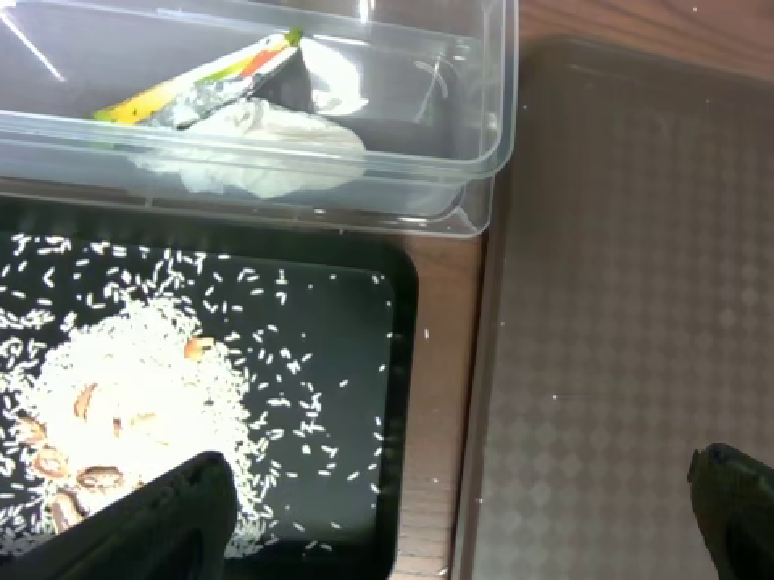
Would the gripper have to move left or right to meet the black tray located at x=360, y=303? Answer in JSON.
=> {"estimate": "left"}
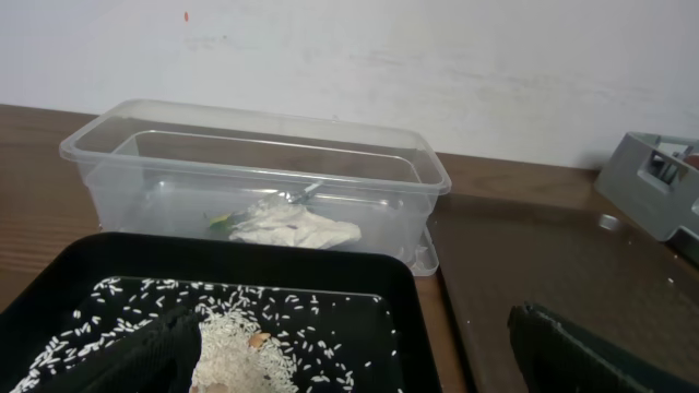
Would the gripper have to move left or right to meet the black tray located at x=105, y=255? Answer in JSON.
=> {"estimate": "left"}
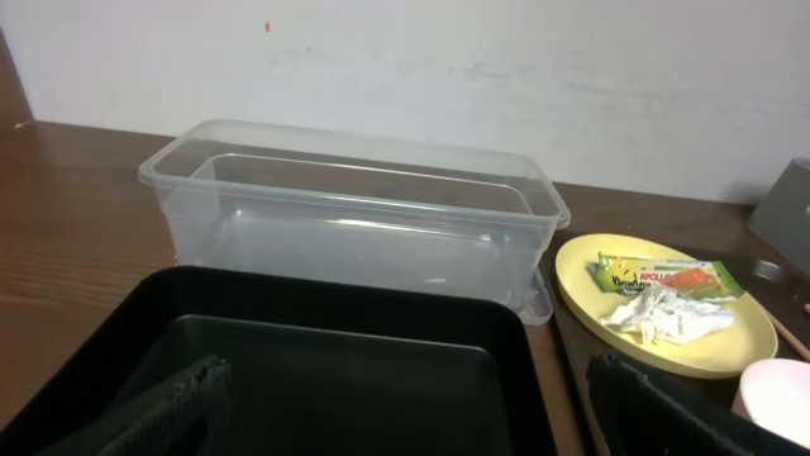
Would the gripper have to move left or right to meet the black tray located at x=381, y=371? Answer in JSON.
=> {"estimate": "left"}
